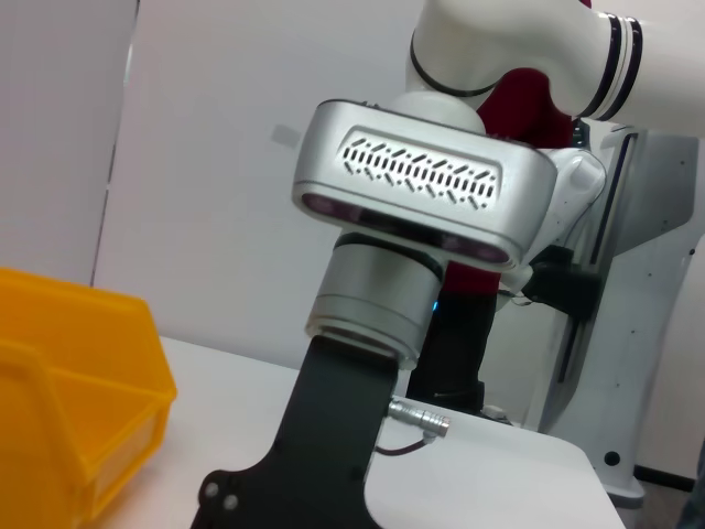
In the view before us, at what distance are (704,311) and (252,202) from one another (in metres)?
2.514

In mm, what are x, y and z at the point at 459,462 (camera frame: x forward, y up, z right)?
(618, -179, 105)

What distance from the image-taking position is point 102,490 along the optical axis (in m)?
0.378

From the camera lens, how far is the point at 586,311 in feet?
6.301

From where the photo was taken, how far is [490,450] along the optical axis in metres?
0.663

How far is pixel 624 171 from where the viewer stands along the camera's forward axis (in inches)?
73.73

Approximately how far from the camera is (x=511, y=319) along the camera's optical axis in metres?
2.623

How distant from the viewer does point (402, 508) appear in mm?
508

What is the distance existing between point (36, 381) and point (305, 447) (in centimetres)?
13.9

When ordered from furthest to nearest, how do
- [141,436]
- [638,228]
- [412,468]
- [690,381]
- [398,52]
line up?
[690,381], [638,228], [398,52], [412,468], [141,436]

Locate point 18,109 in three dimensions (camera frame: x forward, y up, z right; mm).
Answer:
(634, 148, -306)

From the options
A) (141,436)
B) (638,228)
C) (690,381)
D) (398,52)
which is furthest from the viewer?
(690,381)

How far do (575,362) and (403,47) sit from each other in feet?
4.715

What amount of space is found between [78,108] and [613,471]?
71.10 inches

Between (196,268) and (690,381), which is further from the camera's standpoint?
(690,381)

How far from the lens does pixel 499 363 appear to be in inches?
103.93

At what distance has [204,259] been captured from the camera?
2.647 ft

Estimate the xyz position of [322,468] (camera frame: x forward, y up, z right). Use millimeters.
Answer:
(303, -91, -10)

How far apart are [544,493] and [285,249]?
1.270 feet

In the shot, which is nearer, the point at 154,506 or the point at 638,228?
the point at 154,506

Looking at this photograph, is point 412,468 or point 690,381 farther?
point 690,381

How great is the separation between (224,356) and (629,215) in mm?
1474

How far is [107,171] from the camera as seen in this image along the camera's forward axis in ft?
2.643
